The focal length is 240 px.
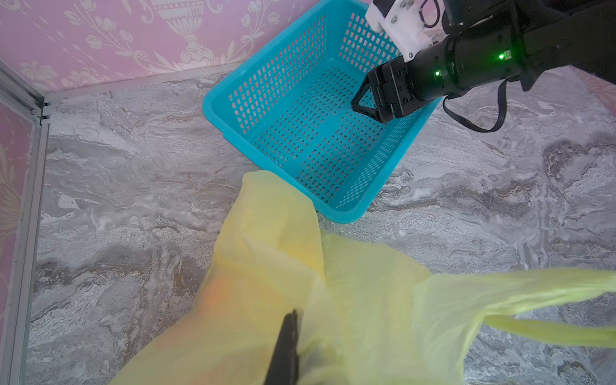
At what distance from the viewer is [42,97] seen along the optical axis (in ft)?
1.410

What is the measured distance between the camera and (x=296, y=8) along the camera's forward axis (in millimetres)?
457

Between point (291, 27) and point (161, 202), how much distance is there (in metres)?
0.342

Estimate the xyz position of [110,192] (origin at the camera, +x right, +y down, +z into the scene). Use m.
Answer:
(-0.320, -0.001, 0.369)

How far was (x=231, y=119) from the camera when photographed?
371 millimetres

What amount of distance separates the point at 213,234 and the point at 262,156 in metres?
0.150

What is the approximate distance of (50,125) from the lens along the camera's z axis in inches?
15.72

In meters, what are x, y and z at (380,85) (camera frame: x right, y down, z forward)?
(0.093, -0.129, 0.308)

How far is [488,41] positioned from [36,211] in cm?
62.0

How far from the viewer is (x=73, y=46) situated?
391 mm

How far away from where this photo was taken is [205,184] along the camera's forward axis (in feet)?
1.282

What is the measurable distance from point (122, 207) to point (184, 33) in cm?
31.4

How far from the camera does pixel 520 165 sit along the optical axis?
470 mm

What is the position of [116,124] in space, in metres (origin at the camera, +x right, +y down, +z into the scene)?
(-0.347, -0.115, 0.413)

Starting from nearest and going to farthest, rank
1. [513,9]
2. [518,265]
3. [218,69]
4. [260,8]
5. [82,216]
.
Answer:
[513,9], [82,216], [518,265], [260,8], [218,69]

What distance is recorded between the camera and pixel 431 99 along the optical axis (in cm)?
30.1

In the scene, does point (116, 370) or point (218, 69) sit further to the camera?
point (218, 69)

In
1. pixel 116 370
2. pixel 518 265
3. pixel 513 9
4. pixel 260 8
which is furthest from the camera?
pixel 260 8

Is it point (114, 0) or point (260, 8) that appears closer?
point (114, 0)

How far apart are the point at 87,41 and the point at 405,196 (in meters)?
0.607

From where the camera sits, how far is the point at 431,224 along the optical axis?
407mm

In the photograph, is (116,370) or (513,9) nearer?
(513,9)

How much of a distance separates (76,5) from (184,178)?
29.2 cm
